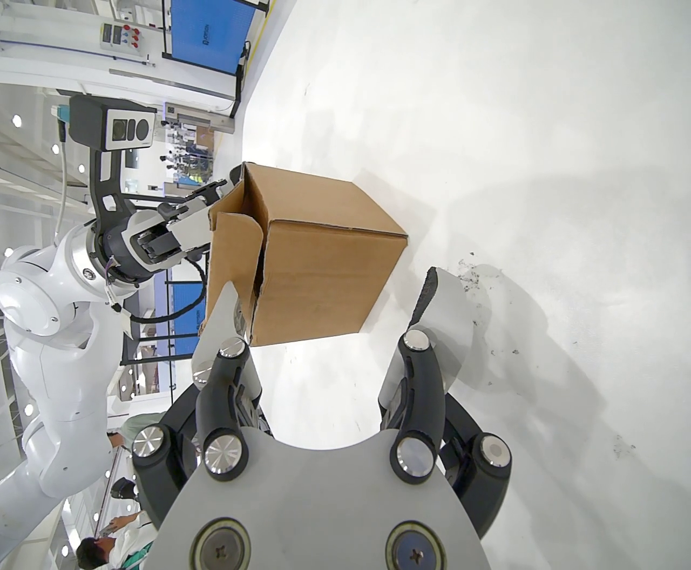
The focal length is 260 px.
Find the distance between the spot at pixel (188, 134) and the camera. (in millimetres) Number only.
4168
the depth at the spot at pixel (361, 313) (millimetres)? Number only.
176
dist the spot at pixel (217, 69) to the spot at pixel (507, 523) (millimetres)? Number only.
4987
Depth of the spot at pixel (217, 69) from the viewer (millimetres)? Number only.
3641
